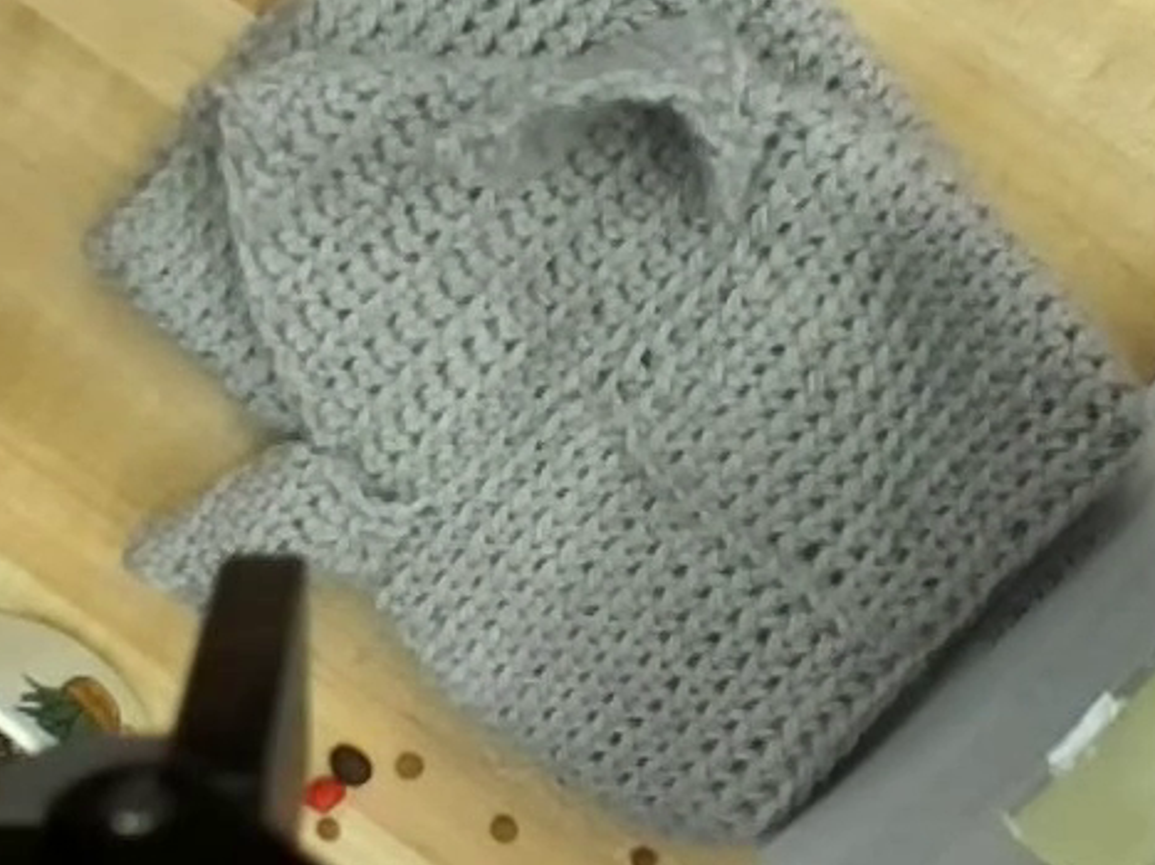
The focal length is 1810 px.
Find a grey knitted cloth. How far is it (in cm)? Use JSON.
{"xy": [557, 236], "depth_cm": 36.0}
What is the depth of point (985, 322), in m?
0.335
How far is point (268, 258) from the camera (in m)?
0.366
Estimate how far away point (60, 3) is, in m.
0.387
